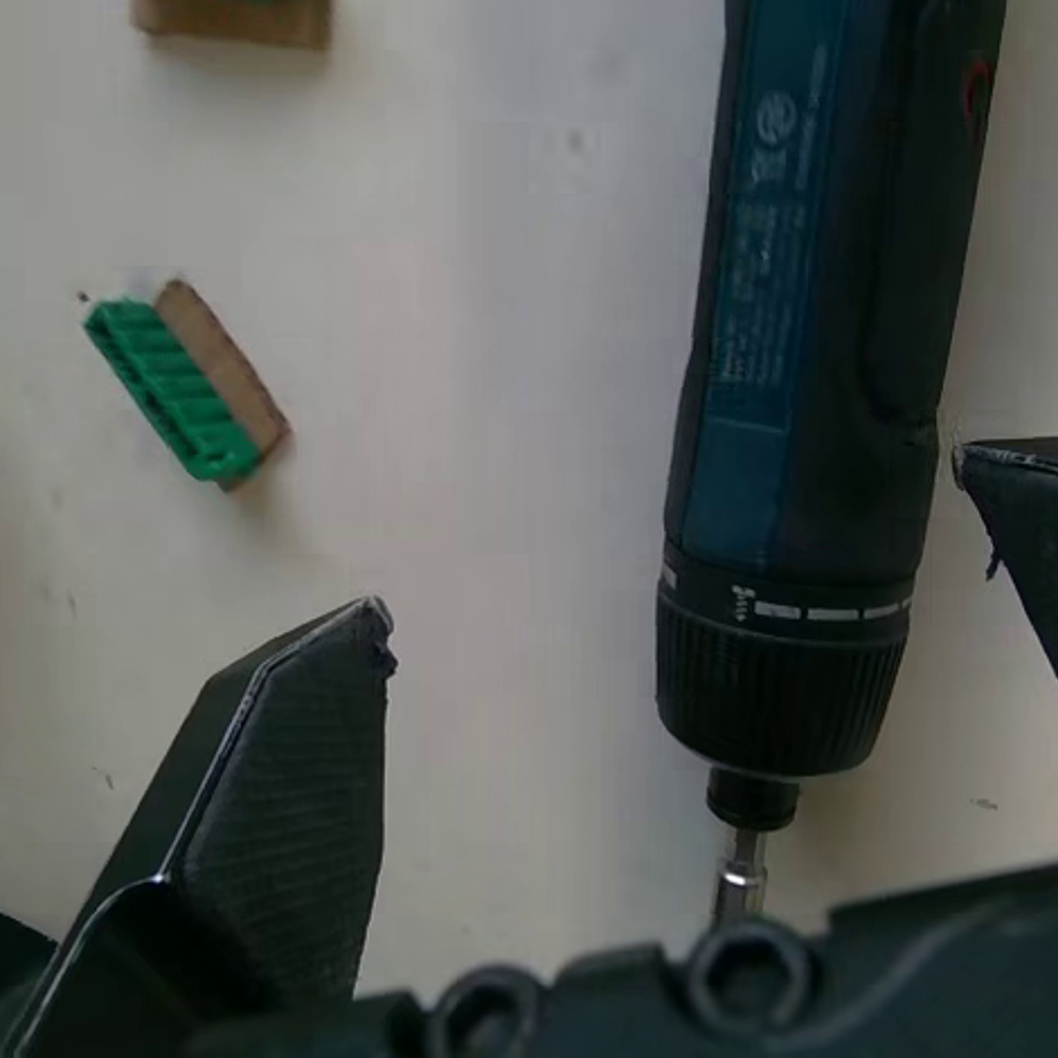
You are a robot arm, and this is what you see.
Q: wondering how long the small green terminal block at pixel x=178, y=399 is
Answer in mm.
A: That's around 44 mm.
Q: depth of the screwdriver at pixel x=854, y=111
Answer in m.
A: The depth is 0.109 m.
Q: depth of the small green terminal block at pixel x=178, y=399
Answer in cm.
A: I'd say 17.8 cm.
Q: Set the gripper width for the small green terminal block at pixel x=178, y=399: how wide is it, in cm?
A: It measures about 1.3 cm.
